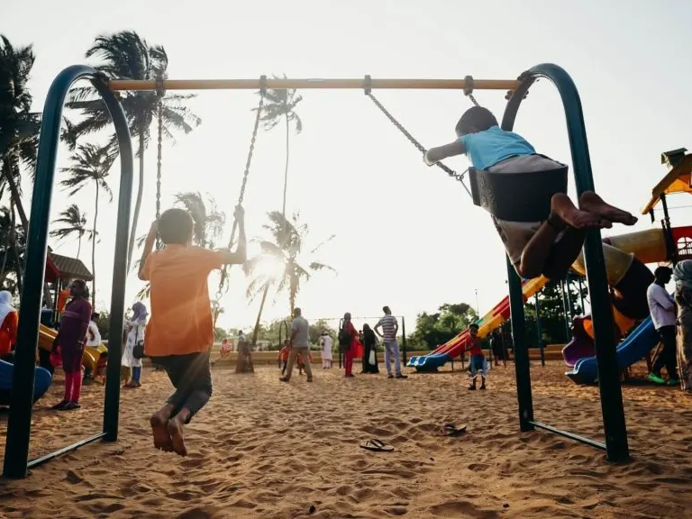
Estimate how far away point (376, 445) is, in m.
3.904
